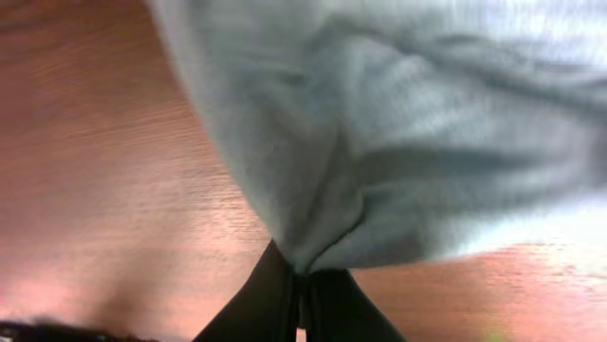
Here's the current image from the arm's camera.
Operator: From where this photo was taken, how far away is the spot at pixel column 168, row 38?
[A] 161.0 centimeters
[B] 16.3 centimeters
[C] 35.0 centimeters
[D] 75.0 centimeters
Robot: B
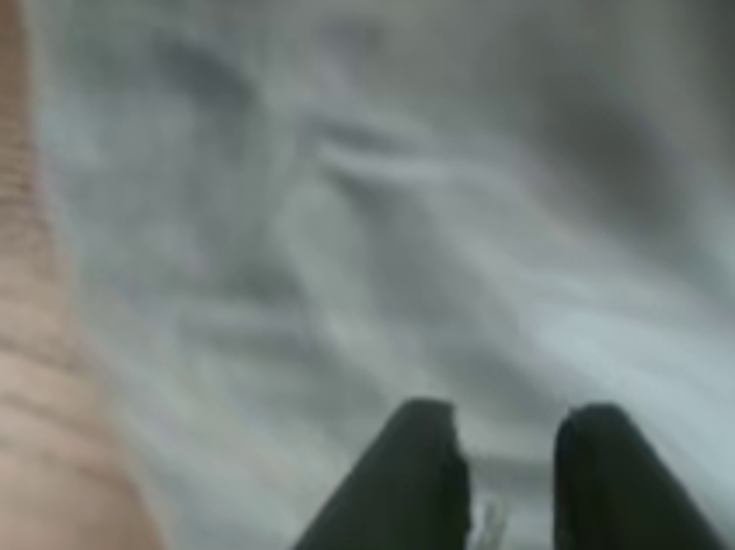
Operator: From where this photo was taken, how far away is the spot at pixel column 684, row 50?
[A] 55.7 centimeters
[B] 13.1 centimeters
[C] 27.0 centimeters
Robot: B
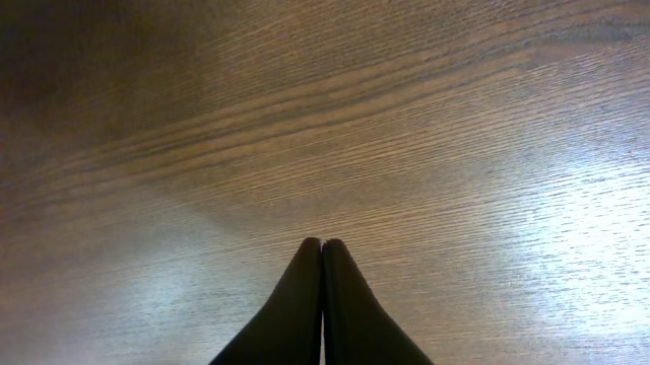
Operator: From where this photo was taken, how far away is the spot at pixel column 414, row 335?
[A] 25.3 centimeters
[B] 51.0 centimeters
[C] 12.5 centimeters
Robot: A
